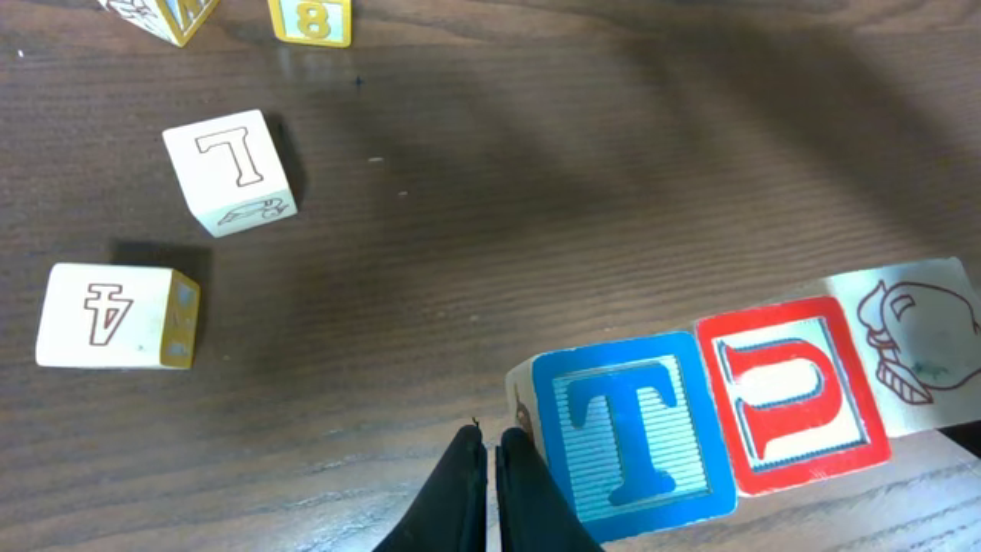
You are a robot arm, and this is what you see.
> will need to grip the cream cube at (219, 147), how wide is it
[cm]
It measures about 3.0cm.
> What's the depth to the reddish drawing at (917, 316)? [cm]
Maybe 9.2cm.
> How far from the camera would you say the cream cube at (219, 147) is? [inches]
Looks like 6.2in.
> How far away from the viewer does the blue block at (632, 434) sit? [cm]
It's 7.9cm away.
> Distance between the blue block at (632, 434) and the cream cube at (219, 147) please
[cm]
Just about 15.0cm.
